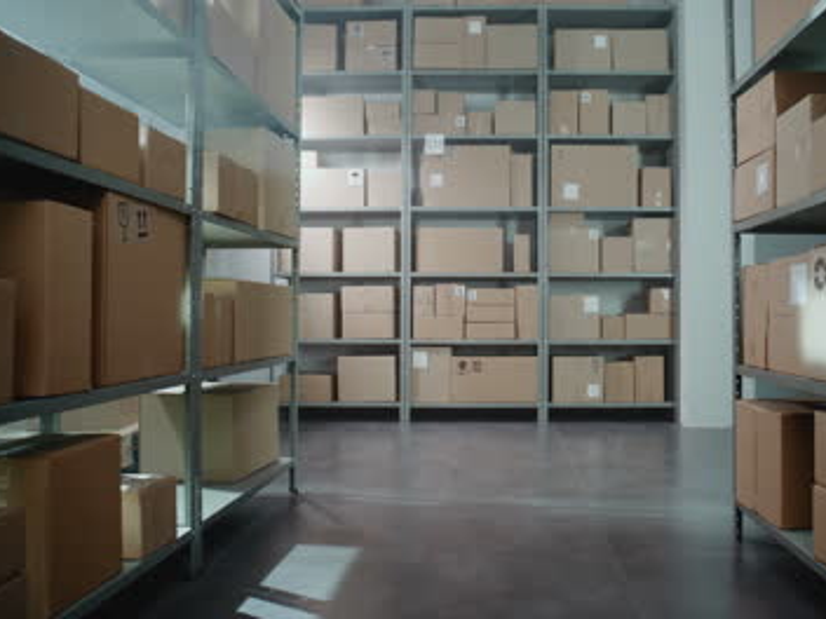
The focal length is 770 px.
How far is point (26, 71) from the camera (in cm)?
182.9
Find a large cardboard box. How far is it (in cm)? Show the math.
Position in the image: (221, 430)
Opposite edges: (141, 439), (278, 423)
Apparent size = √((278 - 141)² + (439 - 423)²) = 138 px
Physical size ≈ 54.0 cm
Distance from the camera = focal length · physical size / apparent size = 770 · 54.0 / 138 = 301.3 cm
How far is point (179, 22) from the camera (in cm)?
253.6
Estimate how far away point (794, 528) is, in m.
2.53
